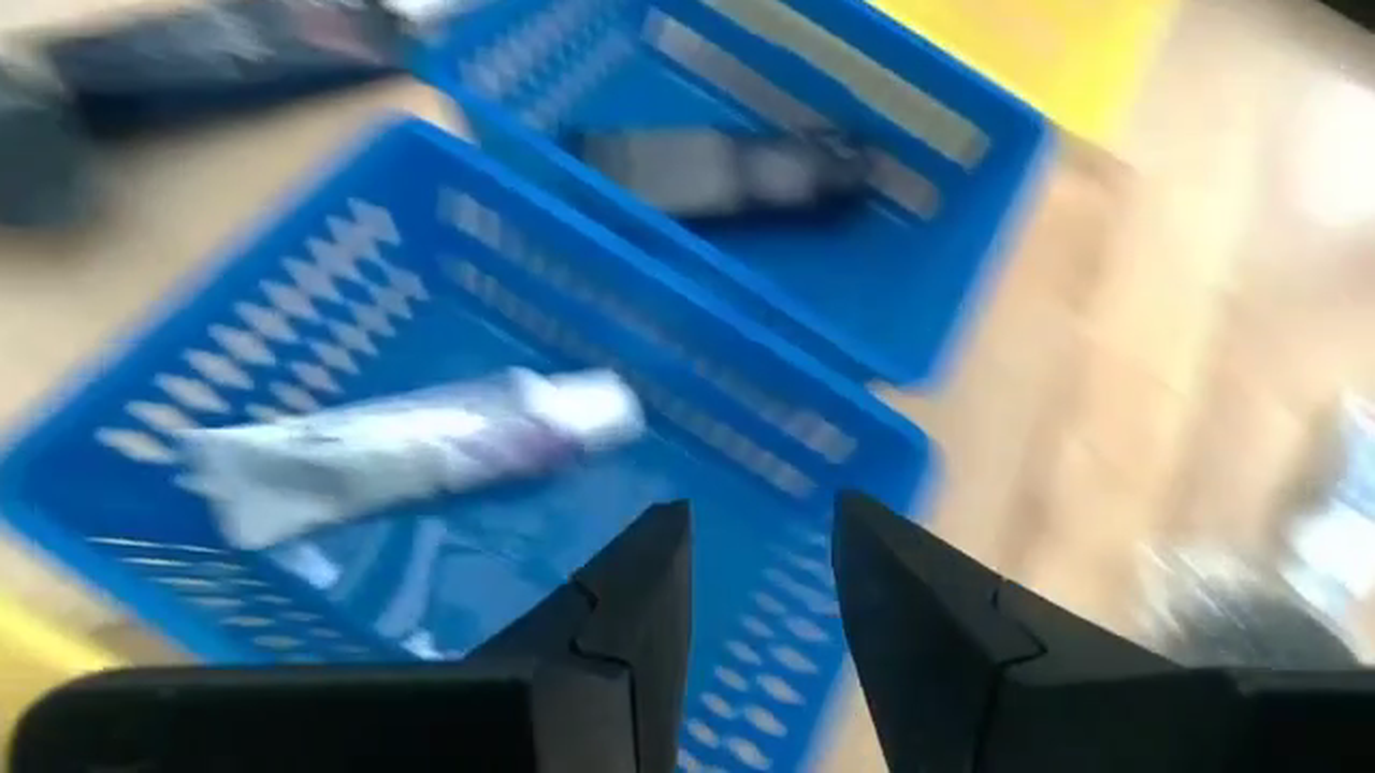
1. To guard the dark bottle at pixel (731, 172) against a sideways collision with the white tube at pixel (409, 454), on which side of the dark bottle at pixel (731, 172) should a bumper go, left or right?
Left
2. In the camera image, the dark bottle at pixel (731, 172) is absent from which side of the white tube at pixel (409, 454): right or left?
Left
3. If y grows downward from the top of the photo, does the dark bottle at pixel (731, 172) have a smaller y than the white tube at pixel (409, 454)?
Yes
